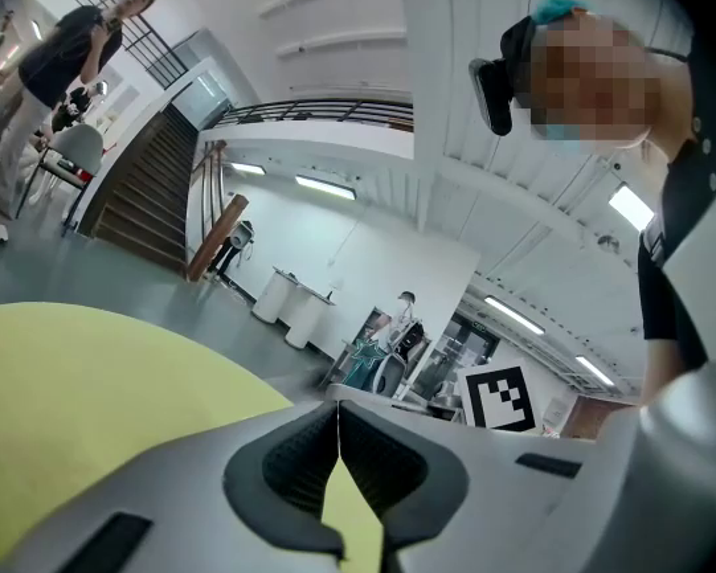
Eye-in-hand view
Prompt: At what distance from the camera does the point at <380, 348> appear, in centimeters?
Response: It's 180.4 cm away.

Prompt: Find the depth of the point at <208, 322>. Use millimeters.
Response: The depth is 1463 mm.

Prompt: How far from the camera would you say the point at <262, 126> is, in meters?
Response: Looks like 2.692 m.

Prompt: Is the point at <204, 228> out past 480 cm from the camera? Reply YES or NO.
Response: NO.

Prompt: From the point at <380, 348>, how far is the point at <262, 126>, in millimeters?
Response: 3861 mm

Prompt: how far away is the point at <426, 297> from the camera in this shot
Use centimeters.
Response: 269.6 cm, roughly.

